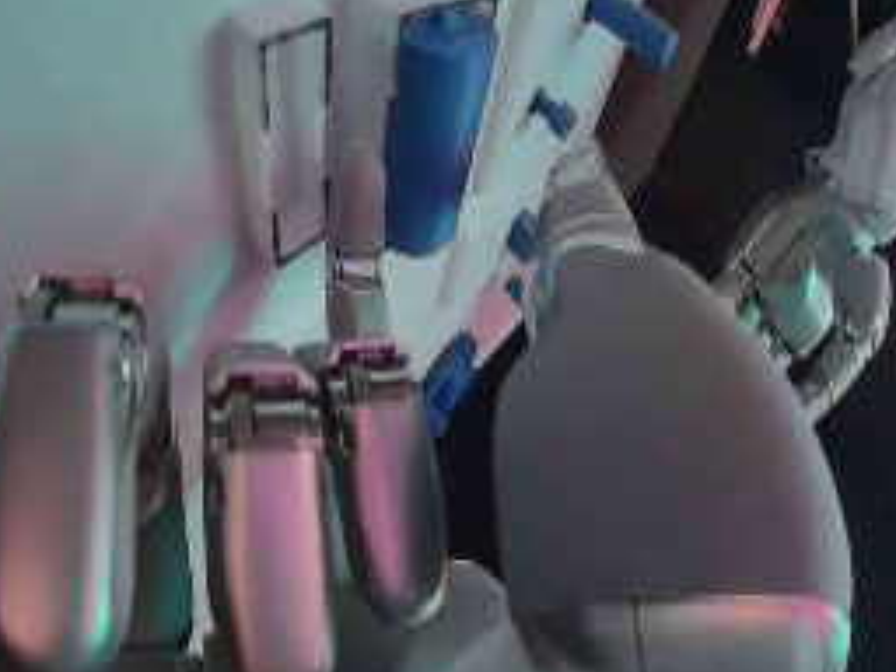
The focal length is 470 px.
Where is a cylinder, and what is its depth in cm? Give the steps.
Position in the image: (439, 113)
Edges: (386, 116), (476, 129)
Size in the image = sqrt((476 - 386)^2 + (129 - 116)^2) = 91 px
Actual size: about 2.4 cm
Distance from the camera = focal length * actual size / size in the image = 470 * 2.4 / 91 = 12.4 cm
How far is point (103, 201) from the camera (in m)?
0.083
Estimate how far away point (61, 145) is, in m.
0.070
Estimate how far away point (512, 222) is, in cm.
26.8
